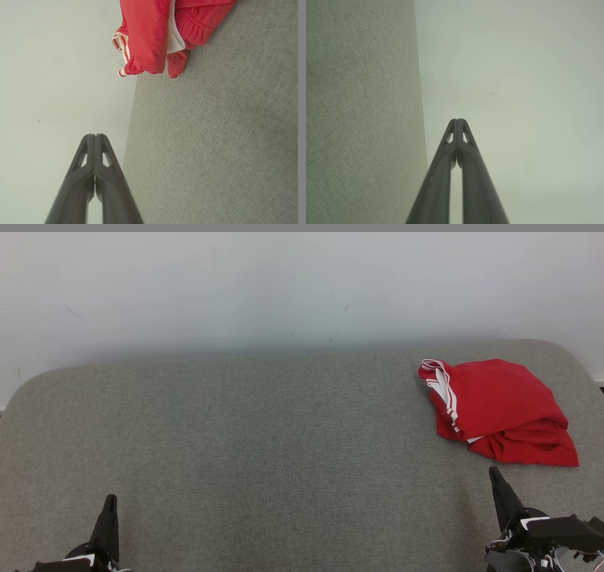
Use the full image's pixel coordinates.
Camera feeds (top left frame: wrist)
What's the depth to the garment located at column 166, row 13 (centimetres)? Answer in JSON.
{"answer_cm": 17.0}

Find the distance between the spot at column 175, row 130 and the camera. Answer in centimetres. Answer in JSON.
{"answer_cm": 24.3}

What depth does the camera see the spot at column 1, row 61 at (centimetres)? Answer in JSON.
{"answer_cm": 46.3}

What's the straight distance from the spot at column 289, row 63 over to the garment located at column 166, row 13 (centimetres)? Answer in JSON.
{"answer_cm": 8.9}

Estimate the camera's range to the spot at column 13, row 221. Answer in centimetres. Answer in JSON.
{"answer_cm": 70.1}

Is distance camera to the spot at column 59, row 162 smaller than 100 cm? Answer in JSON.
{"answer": true}

